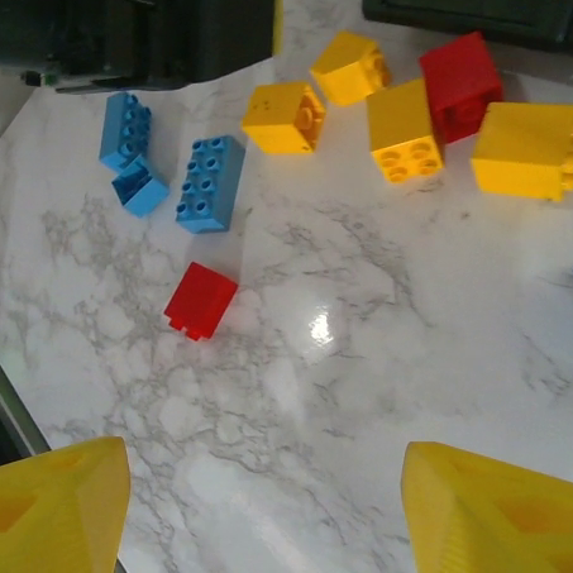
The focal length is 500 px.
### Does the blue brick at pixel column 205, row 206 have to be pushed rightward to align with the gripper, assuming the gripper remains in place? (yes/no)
yes

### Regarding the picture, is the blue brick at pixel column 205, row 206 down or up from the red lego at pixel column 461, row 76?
down

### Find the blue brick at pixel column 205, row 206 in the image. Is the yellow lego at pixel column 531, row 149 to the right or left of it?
right

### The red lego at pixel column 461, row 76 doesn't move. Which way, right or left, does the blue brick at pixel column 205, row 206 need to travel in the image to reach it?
right

